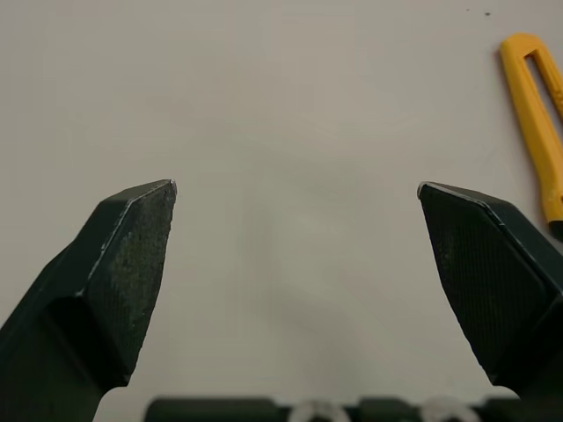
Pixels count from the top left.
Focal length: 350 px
(1) I need to know which of point (530,92) and point (501,221) is farther from the camera. Tell me briefly.
Solution: Of point (530,92) and point (501,221), the more remote from the camera is point (530,92).
(2) Estimate how far from the lens point (459,192) is. Tell me briefly.
Solution: The z-distance from the camera to point (459,192) is 7.9 centimetres.
(3) Point (498,206) is how far from the camera? Tell me briefly.
Solution: Relative to the camera, point (498,206) sits at a depth of 6.9 centimetres.
